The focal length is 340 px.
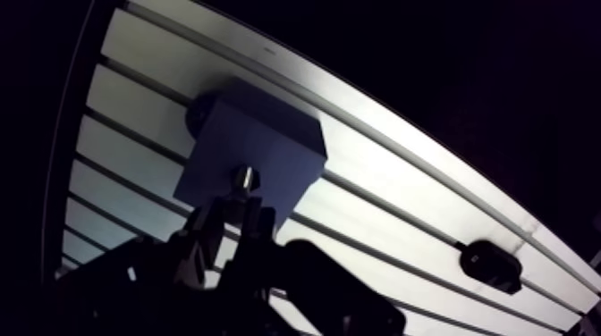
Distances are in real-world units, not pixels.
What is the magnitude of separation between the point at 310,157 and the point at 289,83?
3.25 inches

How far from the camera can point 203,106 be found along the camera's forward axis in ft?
0.82

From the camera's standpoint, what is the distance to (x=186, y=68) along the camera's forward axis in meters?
0.25

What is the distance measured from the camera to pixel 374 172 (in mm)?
289

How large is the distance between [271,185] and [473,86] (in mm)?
187

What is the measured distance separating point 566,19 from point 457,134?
0.16 meters

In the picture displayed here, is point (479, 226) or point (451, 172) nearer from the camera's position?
point (451, 172)

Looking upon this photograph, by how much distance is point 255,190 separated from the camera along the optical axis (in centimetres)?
21.4

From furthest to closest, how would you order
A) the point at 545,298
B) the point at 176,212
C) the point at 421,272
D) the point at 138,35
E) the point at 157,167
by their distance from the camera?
the point at 545,298 → the point at 421,272 → the point at 176,212 → the point at 157,167 → the point at 138,35

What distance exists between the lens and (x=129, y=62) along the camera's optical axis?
24.1 cm

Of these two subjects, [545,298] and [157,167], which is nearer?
[157,167]

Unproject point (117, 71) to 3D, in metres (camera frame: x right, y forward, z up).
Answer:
(-0.149, 0.248, 0.089)

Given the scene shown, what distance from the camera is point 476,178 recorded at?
0.29 meters

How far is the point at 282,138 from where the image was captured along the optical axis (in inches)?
7.87

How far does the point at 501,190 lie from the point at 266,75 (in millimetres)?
250

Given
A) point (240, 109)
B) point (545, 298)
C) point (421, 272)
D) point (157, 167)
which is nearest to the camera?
point (240, 109)

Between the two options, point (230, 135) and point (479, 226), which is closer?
point (230, 135)

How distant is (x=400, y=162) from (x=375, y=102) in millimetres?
58

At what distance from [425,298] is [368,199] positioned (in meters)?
0.16

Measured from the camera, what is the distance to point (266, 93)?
25.4 centimetres

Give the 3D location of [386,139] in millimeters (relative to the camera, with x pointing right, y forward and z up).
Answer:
(76, 282, 32)

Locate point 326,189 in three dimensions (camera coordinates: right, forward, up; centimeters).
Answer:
(2.6, 29.6, -1.1)

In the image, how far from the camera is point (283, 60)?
0.805 ft
